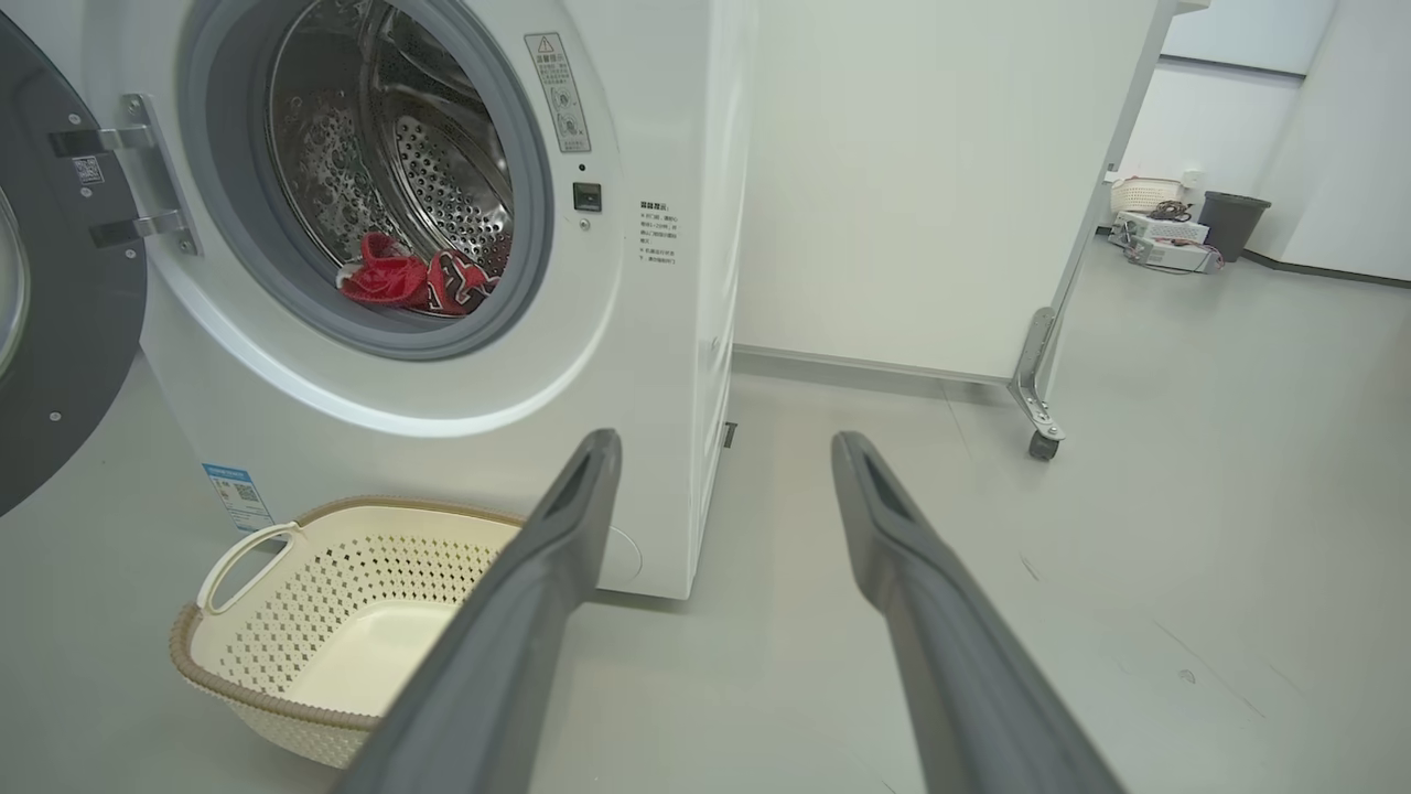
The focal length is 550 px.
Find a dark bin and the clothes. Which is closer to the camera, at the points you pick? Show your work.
Dark bin: at (1232, 221), depth: about 226.7 cm
Clothes: at (415, 282), depth: about 53.9 cm
Compare the depths: 53.9 < 226.7
Answer: clothes
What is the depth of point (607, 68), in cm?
34.9
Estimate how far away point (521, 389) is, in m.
0.50
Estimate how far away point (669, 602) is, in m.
0.63
